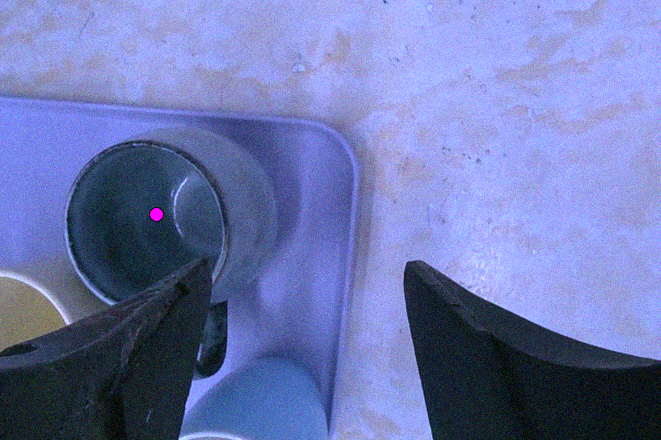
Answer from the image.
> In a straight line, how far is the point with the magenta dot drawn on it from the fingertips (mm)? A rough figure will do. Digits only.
147
